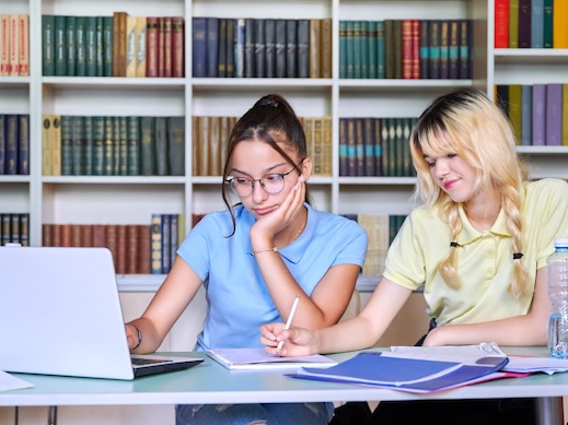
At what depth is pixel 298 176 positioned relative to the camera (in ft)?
6.10

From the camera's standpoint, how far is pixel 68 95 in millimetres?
3695

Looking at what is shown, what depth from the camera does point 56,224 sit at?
354 centimetres

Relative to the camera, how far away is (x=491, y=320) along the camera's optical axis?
171 cm

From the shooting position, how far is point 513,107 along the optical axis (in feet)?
11.4

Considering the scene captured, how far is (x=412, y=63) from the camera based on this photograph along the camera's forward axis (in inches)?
138

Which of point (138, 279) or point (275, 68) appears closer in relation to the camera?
point (138, 279)

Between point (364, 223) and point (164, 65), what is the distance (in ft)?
3.35

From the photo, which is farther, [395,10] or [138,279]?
[395,10]

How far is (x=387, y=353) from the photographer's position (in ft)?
4.85

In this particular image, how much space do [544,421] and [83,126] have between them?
250 centimetres

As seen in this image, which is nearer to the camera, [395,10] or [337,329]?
[337,329]

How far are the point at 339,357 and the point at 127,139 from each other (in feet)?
7.24

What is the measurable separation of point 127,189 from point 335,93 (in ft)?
3.25

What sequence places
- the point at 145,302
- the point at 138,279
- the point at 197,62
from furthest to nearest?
1. the point at 197,62
2. the point at 138,279
3. the point at 145,302

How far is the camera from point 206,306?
6.85 ft

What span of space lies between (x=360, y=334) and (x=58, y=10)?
2.57 m

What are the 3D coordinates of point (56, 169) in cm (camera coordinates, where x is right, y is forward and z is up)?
(-90, 346, 17)

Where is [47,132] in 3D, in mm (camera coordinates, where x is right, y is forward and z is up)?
(-937, 3465, 317)

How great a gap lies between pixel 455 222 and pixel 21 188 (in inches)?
93.8

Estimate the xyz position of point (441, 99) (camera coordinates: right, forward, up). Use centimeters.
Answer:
(33, 185, 24)

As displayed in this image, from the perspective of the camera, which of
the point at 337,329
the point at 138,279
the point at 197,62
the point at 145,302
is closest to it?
the point at 337,329

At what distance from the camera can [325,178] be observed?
3.46 meters
